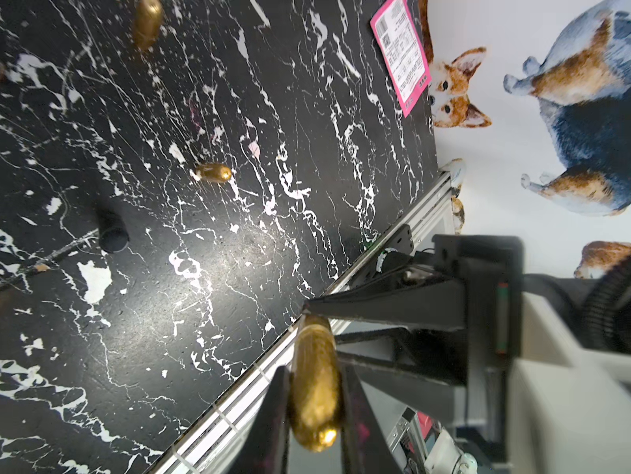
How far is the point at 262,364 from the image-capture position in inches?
16.28

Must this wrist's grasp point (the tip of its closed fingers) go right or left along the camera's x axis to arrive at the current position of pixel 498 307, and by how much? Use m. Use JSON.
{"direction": "right", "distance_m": 0.079}

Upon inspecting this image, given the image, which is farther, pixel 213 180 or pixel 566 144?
pixel 566 144

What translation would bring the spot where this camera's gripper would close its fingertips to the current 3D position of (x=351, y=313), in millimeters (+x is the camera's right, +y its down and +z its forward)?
(16, -13, 38)

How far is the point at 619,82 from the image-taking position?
38.9cm

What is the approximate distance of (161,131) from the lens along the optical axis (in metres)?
0.28

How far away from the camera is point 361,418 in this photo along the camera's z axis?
68mm

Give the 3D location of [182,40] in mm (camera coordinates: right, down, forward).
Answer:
(-137, -190, 271)

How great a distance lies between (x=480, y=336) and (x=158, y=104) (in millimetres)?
324

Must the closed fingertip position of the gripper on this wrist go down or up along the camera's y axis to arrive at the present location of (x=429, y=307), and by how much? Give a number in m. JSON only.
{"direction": "up", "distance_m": 0.018}

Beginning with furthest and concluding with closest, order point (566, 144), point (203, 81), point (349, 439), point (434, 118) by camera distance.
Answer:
point (434, 118), point (566, 144), point (203, 81), point (349, 439)

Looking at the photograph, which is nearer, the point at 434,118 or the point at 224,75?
the point at 224,75

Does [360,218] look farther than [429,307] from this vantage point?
Yes

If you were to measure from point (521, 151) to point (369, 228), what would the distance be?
34.9 centimetres

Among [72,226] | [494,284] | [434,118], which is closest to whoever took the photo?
[494,284]

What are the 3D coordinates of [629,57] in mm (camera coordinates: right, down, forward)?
(457, -244, 371)

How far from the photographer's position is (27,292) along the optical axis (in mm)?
238

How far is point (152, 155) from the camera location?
27.5 centimetres

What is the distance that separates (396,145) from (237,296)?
392 millimetres

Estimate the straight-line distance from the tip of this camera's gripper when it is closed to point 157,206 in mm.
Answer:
267

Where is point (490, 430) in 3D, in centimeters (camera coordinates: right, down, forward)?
(7.9, 8.1, 11.9)

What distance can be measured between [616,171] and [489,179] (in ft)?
0.65

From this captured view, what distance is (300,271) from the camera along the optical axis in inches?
16.72

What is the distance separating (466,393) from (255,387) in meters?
0.37

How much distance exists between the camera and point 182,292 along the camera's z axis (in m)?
0.32

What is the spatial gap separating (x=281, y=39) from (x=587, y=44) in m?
0.47

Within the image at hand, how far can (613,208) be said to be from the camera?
469mm
